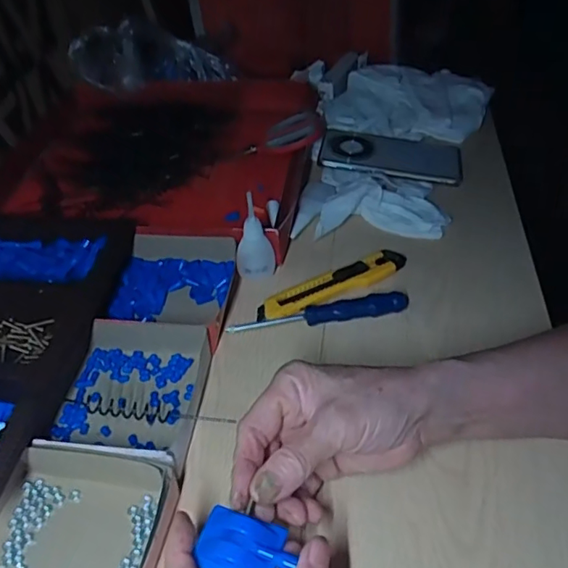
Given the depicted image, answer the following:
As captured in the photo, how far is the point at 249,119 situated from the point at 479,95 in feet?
0.99

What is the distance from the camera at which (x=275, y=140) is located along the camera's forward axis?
2.140ft

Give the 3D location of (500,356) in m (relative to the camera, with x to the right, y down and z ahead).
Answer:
(0.143, 0.048, 0.371)

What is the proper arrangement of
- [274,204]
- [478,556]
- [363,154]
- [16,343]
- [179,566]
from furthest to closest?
[363,154], [274,204], [16,343], [478,556], [179,566]

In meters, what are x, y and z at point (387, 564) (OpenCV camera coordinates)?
(0.063, 0.170, 0.341)

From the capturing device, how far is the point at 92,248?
51.6 centimetres

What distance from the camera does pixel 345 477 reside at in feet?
1.22

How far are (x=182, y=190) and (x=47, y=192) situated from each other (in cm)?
15.8

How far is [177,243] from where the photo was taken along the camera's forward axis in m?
0.53

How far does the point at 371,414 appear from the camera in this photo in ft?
1.07

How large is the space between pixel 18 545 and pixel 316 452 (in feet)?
0.67

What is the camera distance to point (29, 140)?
68.9cm

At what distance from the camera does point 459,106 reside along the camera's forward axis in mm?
726

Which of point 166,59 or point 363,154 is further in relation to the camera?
point 166,59

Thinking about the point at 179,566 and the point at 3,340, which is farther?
the point at 3,340

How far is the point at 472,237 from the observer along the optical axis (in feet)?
1.88

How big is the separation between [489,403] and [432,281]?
185 millimetres

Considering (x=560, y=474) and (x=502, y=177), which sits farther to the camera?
(x=502, y=177)

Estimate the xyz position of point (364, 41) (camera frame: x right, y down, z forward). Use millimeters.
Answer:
(145, -436, 1007)

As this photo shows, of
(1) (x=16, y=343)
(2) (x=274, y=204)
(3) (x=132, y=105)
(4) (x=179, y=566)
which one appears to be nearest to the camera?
(4) (x=179, y=566)

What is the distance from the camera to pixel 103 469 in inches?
15.30

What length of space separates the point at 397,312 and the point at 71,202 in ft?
1.27

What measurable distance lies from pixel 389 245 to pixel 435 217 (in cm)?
5.9
